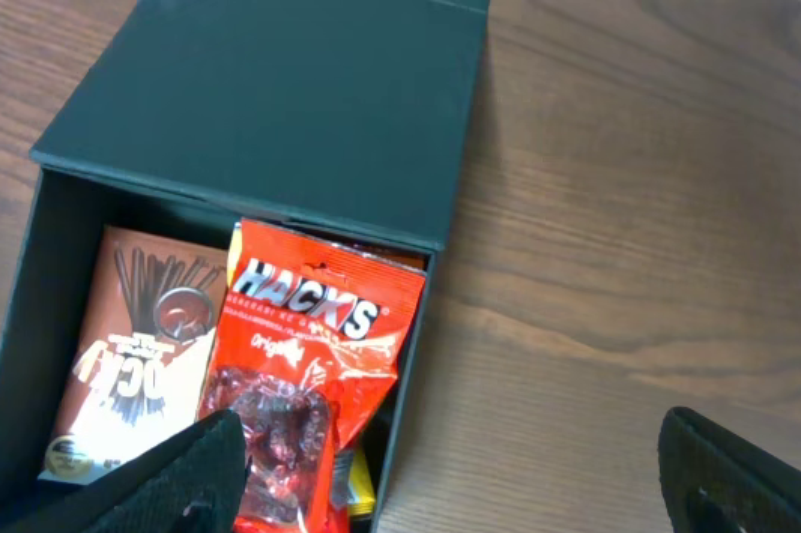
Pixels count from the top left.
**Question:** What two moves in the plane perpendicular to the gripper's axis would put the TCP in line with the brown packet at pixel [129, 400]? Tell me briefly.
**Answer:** Move the gripper 18.1 cm left and 11.3 cm down.

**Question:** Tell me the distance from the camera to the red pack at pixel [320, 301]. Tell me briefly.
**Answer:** Around 24.8 cm.

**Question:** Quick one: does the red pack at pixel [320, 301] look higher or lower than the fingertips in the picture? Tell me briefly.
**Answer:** The red pack at pixel [320, 301] is higher in the picture.

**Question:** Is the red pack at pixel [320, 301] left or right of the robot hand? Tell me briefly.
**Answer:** Left, judging by the image.

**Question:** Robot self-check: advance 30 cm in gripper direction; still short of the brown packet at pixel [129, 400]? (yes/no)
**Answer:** no

